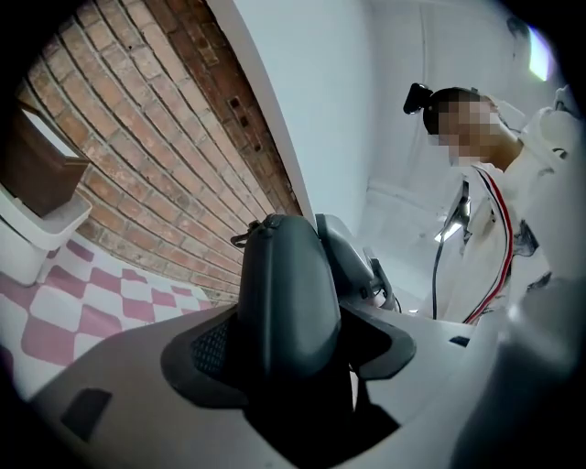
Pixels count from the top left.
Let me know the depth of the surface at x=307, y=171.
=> Approximately 614 millimetres
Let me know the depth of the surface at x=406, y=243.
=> Approximately 2638 millimetres
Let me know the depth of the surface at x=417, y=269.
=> Approximately 2632 millimetres
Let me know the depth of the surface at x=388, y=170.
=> Approximately 1722 millimetres
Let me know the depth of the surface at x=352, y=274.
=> Approximately 124 millimetres
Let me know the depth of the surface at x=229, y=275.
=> Approximately 677 millimetres
